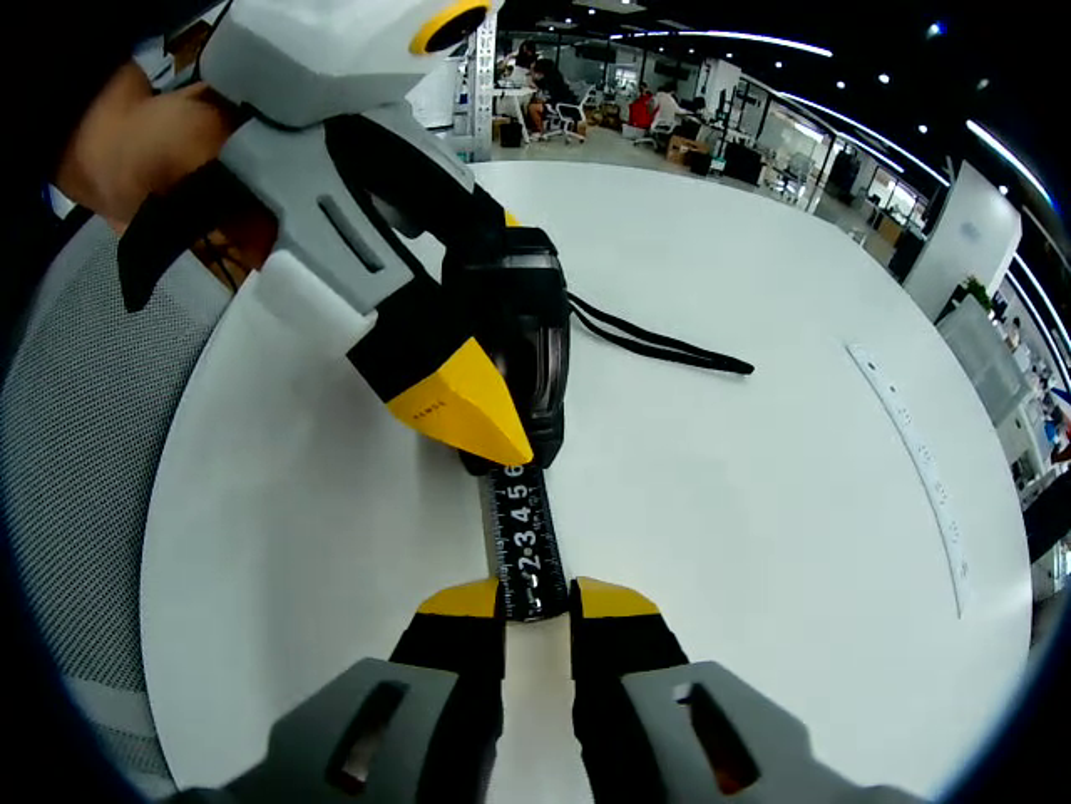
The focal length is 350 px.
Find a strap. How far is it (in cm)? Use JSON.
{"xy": [660, 347], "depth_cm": 20.0}
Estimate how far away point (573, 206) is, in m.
0.33
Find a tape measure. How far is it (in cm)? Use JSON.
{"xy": [532, 582], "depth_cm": 11.6}
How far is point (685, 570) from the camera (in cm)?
13.2
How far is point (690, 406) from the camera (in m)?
0.18
